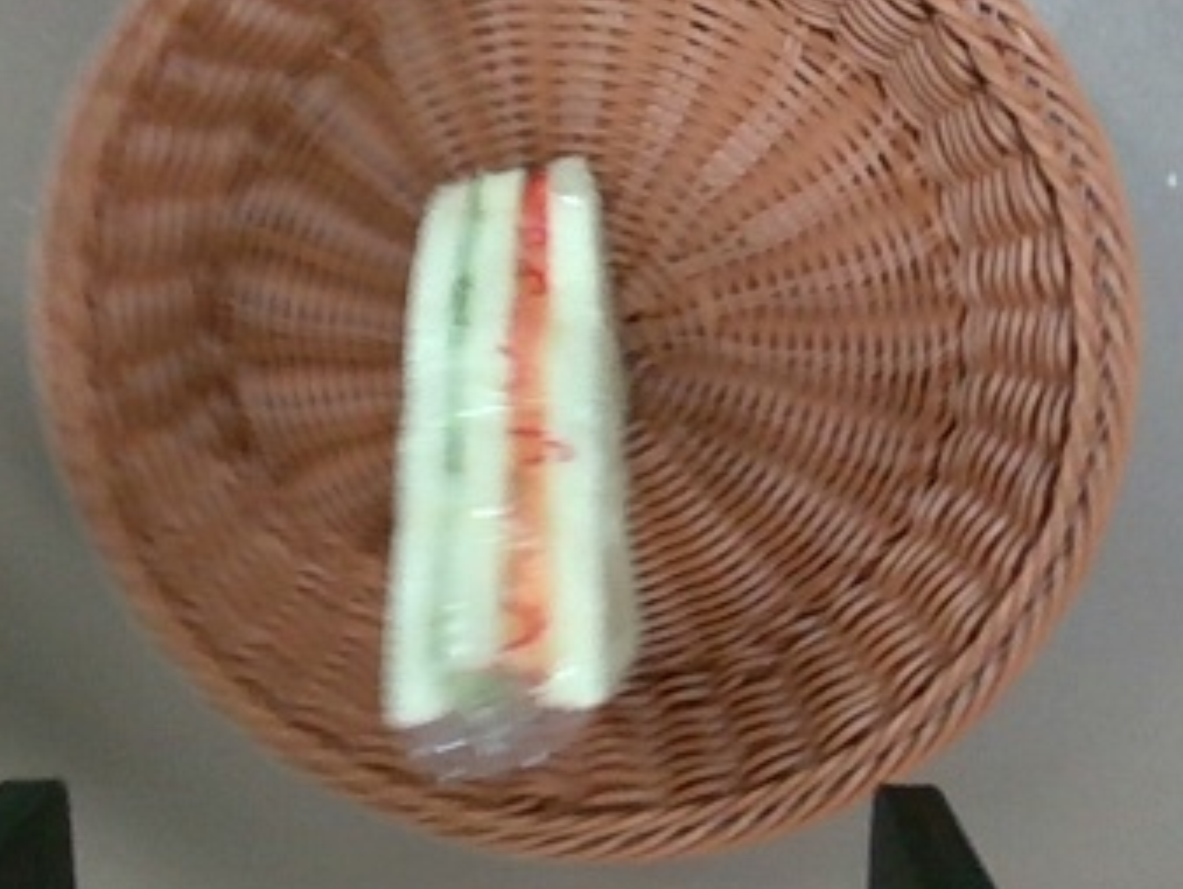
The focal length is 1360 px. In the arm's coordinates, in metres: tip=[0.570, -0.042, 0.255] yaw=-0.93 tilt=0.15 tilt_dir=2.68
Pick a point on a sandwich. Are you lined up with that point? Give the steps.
Sandwich: pixel (505, 463)
Spot straight below the gripper: (646, 358)
Error right in the image ≈ -0.027 m
Error up in the image ≈ -0.010 m
Image right, in the arm's axes = (cos(yaw), sin(yaw)) = (cos(-0.93), sin(-0.93)) = (0.598, -0.802)
Image up, in the arm's axes = (-sin(yaw), cos(yaw)) = (0.802, 0.598)
Move = error right × image right + error up × image up = -0.027 × (0.598, -0.802) + (-0.010) × (0.802, 0.598) = (-0.024, 0.016) m
New position = tip + move = (0.570, -0.042) + (-0.024, 0.016) = (0.546, -0.026) m
Length of the move = √((-0.024)² + 0.016²) = 0.029 m
Lined up (within 0.02 m)? 0.029 ≥ 0.02, so no
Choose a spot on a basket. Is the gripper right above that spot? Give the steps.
Basket: pixel (999, 75)
Spot straight below the gripper: (646, 358)
Error right in the image ≈ 0.088 m
Error up in the image ≈ 0.080 m
Image right, in the arm's axes = (cos(yaw), sin(yaw)) = (cos(-0.93), sin(-0.93)) = (0.598, -0.802)
Image up, in the arm's axes = (-sin(yaw), cos(yaw)) = (0.802, 0.598)
Move = error right × image right + error up × image up = 0.088 × (0.598, -0.802) + 0.080 × (0.802, 0.598) = (0.117, -0.023) m
New position = tip + move = (0.570, -0.042) + (0.117, -0.023) = (0.687, -0.065) m
Length of the move = √(0.117² + (-0.023)²) = 0.119 m
Lined up (within 0.02 m)? 0.119 ≥ 0.02, so no
